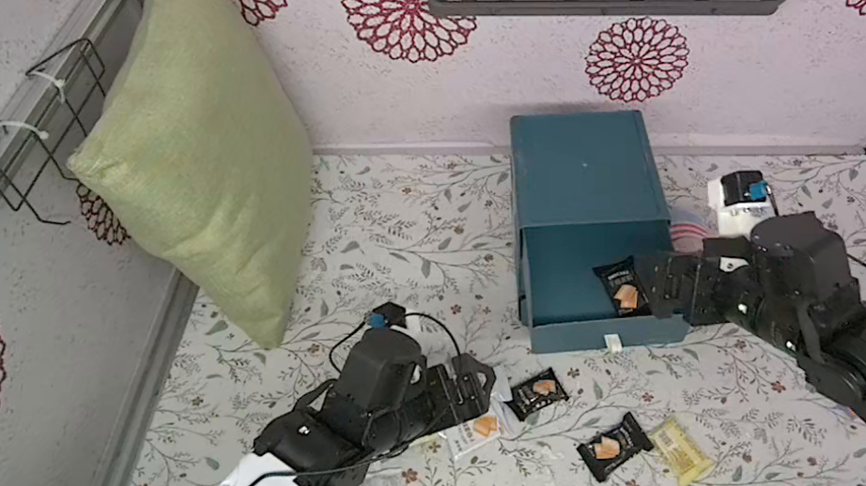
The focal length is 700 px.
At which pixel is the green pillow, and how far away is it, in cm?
(221, 192), 85.8 cm
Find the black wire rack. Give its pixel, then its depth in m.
(33, 159), 0.770 m
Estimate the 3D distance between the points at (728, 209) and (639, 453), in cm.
39.1
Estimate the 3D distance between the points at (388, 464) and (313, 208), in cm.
47.0
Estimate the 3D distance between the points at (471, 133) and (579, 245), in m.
0.43
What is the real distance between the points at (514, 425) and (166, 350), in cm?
52.6
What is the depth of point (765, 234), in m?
0.56
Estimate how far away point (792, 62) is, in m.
1.16
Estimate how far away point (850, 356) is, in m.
0.52
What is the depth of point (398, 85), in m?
1.18
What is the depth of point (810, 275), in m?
0.54
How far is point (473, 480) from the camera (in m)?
0.88
